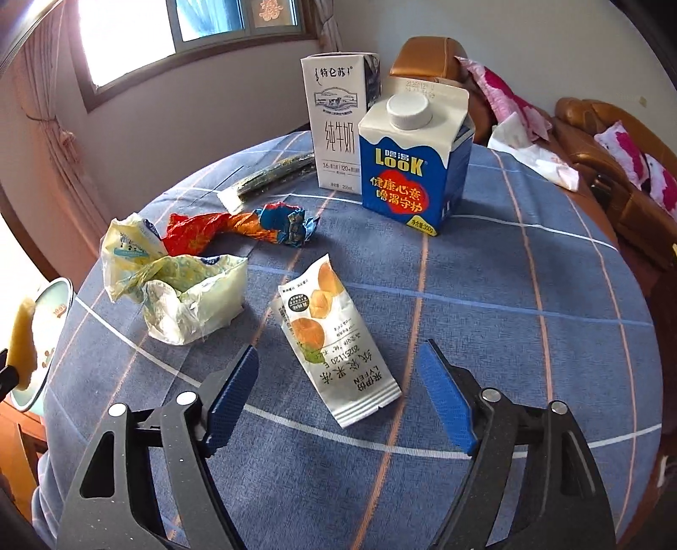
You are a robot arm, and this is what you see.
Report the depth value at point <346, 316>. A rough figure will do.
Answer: 5 inches
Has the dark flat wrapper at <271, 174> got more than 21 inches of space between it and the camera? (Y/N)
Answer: N
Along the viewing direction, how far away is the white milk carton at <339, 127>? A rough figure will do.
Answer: 8 inches
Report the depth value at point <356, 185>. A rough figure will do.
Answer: 9 inches
